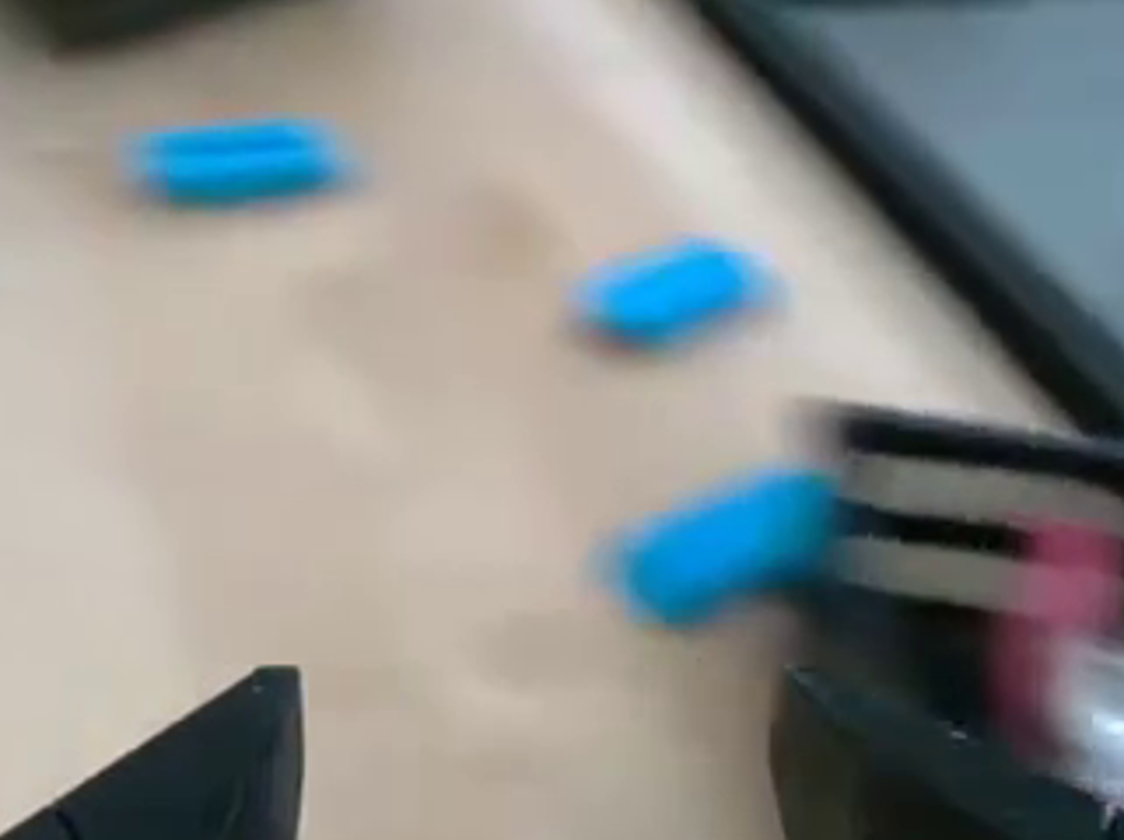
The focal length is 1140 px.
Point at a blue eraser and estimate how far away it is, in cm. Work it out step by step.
Position in the image: (744, 540)
Edge pixels: (710, 495), (750, 592)
Apparent span = √((750 - 710)² + (592 - 495)²) = 105 px
Real span ≈ 2.5 cm
Depth = focal length × real span / apparent span = 1140 × 2.5 / 105 = 27.1 cm
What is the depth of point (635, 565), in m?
0.266
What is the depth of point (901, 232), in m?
0.367
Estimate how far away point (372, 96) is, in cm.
37.2
